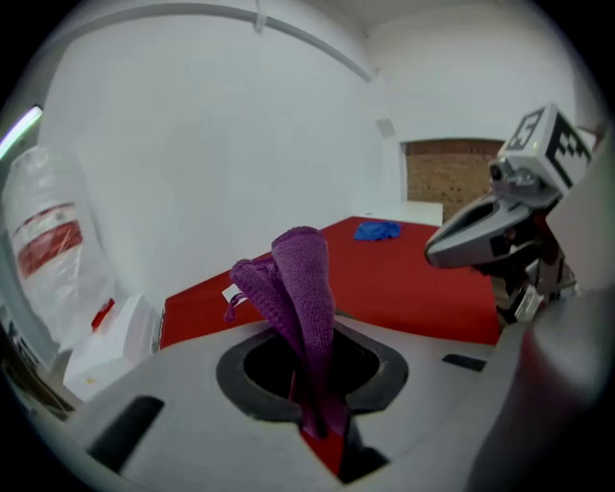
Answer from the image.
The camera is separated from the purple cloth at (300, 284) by 3 inches.
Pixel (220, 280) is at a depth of 19 inches.
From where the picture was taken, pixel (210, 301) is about 15 inches away.
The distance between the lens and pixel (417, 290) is 12 inches.
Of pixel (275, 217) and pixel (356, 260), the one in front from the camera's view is pixel (356, 260).
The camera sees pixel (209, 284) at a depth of 18 inches.
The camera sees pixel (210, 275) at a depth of 21 inches.
